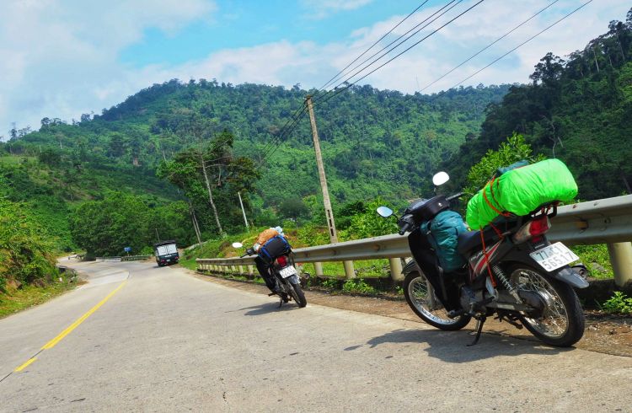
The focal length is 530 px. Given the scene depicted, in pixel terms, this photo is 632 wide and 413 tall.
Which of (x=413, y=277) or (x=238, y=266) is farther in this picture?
(x=238, y=266)

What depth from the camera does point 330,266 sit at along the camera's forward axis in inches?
821

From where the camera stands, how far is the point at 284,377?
4645 mm

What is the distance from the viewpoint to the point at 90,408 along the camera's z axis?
4535 millimetres

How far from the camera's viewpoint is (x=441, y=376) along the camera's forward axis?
3.96 metres

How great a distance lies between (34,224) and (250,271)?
69.9 feet

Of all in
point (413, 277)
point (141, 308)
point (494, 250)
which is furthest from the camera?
point (141, 308)

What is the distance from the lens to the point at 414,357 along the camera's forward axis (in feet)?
15.2

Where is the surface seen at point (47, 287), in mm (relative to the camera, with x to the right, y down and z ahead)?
(-16462, 4988, 32281)

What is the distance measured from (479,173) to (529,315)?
35617mm

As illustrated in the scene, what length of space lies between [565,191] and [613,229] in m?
1.16

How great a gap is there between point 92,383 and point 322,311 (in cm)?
378

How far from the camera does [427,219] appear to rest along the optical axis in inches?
200

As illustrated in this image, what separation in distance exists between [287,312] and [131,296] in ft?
39.3

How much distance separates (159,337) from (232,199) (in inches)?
2579

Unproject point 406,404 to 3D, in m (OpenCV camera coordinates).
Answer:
(0.60, 1.31, 3.48)

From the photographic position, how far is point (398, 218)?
17.5 ft

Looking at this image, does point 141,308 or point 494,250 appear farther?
point 141,308

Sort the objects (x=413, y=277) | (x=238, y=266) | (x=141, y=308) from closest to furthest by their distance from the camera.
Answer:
(x=413, y=277) → (x=141, y=308) → (x=238, y=266)

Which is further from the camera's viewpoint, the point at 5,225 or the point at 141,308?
the point at 5,225

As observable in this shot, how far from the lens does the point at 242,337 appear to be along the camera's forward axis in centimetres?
700

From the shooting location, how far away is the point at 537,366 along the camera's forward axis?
3805 mm

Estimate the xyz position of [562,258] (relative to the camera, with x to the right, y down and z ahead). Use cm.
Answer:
(183, 38, 391)
